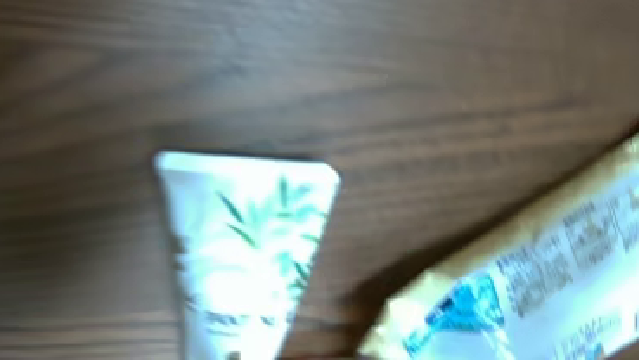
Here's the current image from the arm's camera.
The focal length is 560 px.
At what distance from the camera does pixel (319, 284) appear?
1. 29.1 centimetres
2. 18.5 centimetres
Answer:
1
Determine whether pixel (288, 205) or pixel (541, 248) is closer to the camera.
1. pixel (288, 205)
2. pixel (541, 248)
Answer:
1
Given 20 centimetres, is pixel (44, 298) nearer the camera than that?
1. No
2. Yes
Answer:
1
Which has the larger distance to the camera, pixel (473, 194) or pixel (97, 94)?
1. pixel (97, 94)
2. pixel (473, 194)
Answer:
2
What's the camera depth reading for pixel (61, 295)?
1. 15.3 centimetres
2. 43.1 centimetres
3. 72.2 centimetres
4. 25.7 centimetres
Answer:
4
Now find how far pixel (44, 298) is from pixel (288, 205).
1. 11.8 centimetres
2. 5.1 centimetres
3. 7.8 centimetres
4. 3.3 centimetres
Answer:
1
